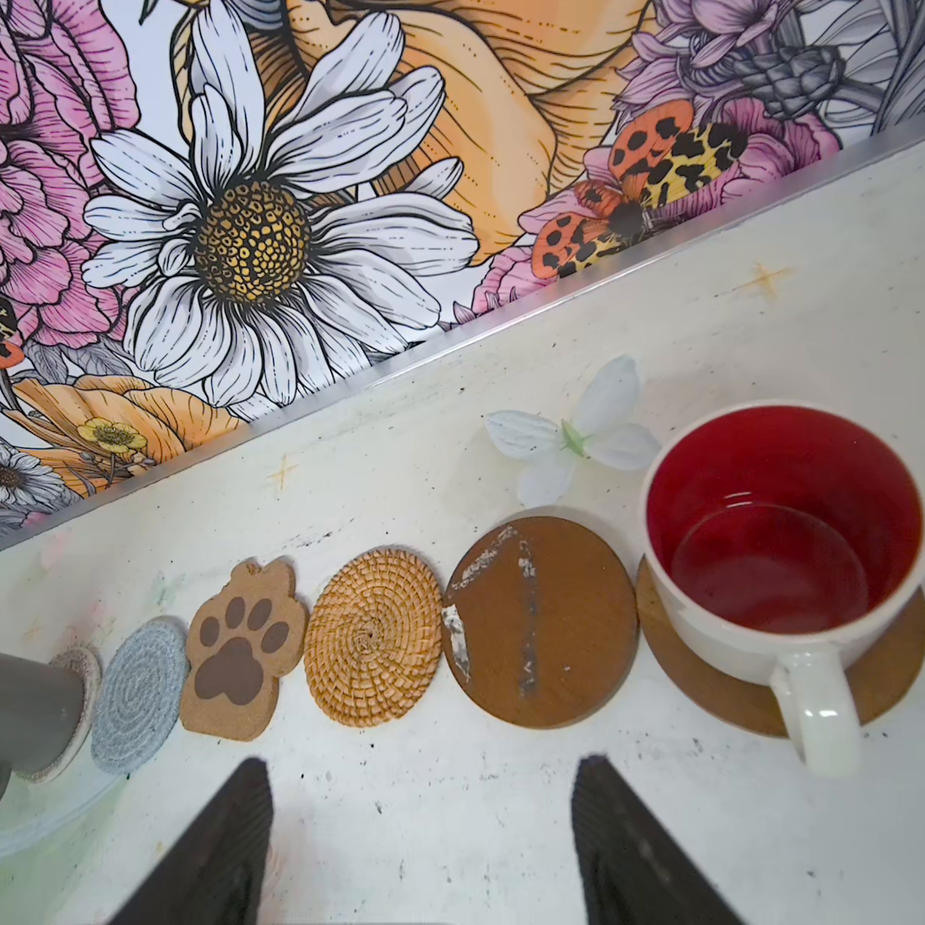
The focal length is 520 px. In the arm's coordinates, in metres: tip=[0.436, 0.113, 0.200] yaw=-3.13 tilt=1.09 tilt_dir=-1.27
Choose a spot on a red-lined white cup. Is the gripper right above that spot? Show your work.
Red-lined white cup: pixel (782, 502)
Where the gripper would land: (612, 811)
Offset right in the picture ≈ 0.100 m
Offset up in the picture ≈ 0.110 m
Picture right, in the arm's axes = (cos(yaw), sin(yaw)) = (cos(-3.13), sin(-3.13)) = (-1.000, -0.012)
Picture up, in the arm's axes = (-sin(yaw), cos(yaw)) = (0.012, -1.000)
Move = offset right * picture right + offset up * picture up = 0.100 * (-1.000, -0.012) + 0.110 * (0.012, -1.000) = (-0.099, -0.111) m
Goal = tip + move = (0.436, 0.113) + (-0.099, -0.111) = (0.337, 0.002) m
Distance to move = sqrt((-0.099)^2 + (-0.111)^2) = 0.149 m
Lined up (within 0.02 m)? 0.149 >= 0.02, so no
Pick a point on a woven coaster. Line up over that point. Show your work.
Woven coaster: pixel (135, 704)
Where the gripper would land: (612, 811)
Offset right in the picture ≈ -0.350 m
Offset up in the picture ≈ 0.074 m
Picture right, in the arm's axes = (cos(yaw), sin(yaw)) = (cos(-3.13), sin(-3.13)) = (-1.000, -0.012)
Picture up, in the arm's axes = (-sin(yaw), cos(yaw)) = (0.012, -1.000)
Move = offset right * picture right + offset up * picture up = -0.350 * (-1.000, -0.012) + 0.074 * (0.012, -1.000) = (0.351, -0.070) m
Goal = tip + move = (0.436, 0.113) + (0.351, -0.070) = (0.787, 0.043) m
Distance to move = sqrt(0.351^2 + (-0.070)^2) = 0.358 m
Already lined up (within 0.02 m)? 0.358 >= 0.02, so no
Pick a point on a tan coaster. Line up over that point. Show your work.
Tan coaster: pixel (376, 614)
Where the gripper would land: (612, 811)
Offset right in the picture ≈ -0.130 m
Offset up in the picture ≈ 0.107 m
Picture right, in the arm's axes = (cos(yaw), sin(yaw)) = (cos(-3.13), sin(-3.13)) = (-1.000, -0.012)
Picture up, in the arm's axes = (-sin(yaw), cos(yaw)) = (0.012, -1.000)
Move = offset right * picture right + offset up * picture up = -0.130 * (-1.000, -0.012) + 0.107 * (0.012, -1.000) = (0.131, -0.105) m
Goal = tip + move = (0.436, 0.113) + (0.131, -0.105) = (0.567, 0.008) m
Distance to move = sqrt(0.131^2 + (-0.105)^2) = 0.168 m
Already lined up (within 0.02 m)? 0.168 >= 0.02, so no
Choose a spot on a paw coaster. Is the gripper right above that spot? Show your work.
Paw coaster: pixel (247, 627)
Where the gripper would land: (612, 811)
Offset right in the picture ≈ -0.242 m
Offset up in the picture ≈ 0.116 m
Picture right, in the arm's axes = (cos(yaw), sin(yaw)) = (cos(-3.13), sin(-3.13)) = (-1.000, -0.012)
Picture up, in the arm's axes = (-sin(yaw), cos(yaw)) = (0.012, -1.000)
Move = offset right * picture right + offset up * picture up = -0.242 * (-1.000, -0.012) + 0.116 * (0.012, -1.000) = (0.243, -0.113) m
Goal = tip + move = (0.436, 0.113) + (0.243, -0.113) = (0.679, 0.000) m
Distance to move = sqrt(0.243^2 + (-0.113)^2) = 0.268 m
Lined up (within 0.02 m)? 0.268 >= 0.02, so no
